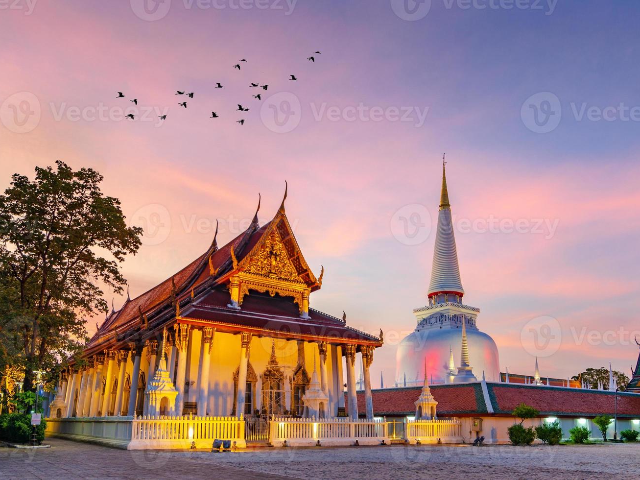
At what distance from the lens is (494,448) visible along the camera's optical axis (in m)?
22.7

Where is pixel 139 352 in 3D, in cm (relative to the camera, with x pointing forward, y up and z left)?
(2558, -507, 812)

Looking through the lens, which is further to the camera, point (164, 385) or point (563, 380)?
point (563, 380)

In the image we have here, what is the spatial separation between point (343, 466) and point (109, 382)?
19.6 meters

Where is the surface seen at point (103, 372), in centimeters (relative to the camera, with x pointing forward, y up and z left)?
(3153, -731, 1199)

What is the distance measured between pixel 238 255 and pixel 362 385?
32.7m

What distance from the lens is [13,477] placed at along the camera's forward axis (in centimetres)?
930

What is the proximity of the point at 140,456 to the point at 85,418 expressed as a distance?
1053cm

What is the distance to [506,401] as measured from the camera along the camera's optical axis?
2901cm

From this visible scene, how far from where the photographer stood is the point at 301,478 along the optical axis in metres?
10.3

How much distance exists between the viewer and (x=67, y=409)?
37.6 meters

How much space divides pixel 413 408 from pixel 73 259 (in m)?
19.8

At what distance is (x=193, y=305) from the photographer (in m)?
22.9

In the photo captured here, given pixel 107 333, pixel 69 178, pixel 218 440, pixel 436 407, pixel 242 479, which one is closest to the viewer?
pixel 242 479

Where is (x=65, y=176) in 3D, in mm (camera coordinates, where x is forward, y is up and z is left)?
(22241, 2475, 9954)

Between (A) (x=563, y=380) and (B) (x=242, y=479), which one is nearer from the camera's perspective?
(B) (x=242, y=479)

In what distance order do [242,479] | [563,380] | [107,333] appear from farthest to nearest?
[563,380]
[107,333]
[242,479]

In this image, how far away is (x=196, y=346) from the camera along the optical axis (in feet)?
76.9

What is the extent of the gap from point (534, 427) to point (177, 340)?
1895 centimetres

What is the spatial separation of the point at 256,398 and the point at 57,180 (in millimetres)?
11996

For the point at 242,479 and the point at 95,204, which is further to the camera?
the point at 95,204

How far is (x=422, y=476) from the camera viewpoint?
1126 centimetres

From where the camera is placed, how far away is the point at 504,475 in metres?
11.8
